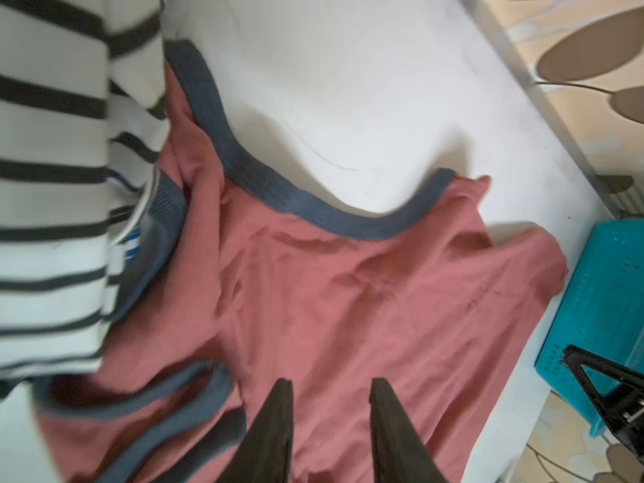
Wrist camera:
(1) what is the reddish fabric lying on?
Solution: a white surface
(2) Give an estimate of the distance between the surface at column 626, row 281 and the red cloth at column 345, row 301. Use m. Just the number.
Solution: 0.481
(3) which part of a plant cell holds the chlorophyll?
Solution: the chloroplasts
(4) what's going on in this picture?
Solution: a crumpled coral-red garment with dark grey trim lies on a white surface, with a striped black and white cloth to the left and a teal plastic item to the right.
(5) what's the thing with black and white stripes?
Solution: it's a piece of striped fabric.
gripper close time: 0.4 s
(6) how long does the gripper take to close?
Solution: it takes 0.4 s to close.
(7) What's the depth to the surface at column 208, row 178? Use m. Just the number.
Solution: 0.138
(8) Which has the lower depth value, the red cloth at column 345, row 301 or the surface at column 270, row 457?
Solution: surface at column 270, row 457
